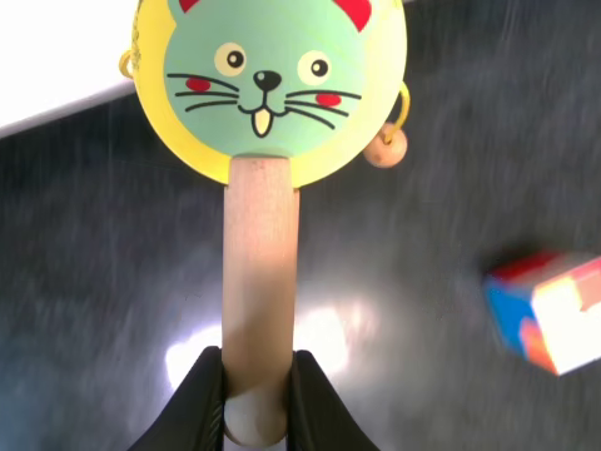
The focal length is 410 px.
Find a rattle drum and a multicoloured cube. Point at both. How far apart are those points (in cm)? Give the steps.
Rattle drum: at (273, 75), depth ≈ 7.4 cm
Multicoloured cube: at (561, 315), depth ≈ 24.8 cm
Gap in the image plane ≈ 19.9 cm
Depth gap = 24.8 − 7.4 = 17.4 cm
Total distance = √(gap in the image plane² + depth gap²) = √(19.9² + 17.4²) = 26.4 cm
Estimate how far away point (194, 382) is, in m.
0.079
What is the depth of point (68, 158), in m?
0.270
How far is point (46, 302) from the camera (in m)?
0.275
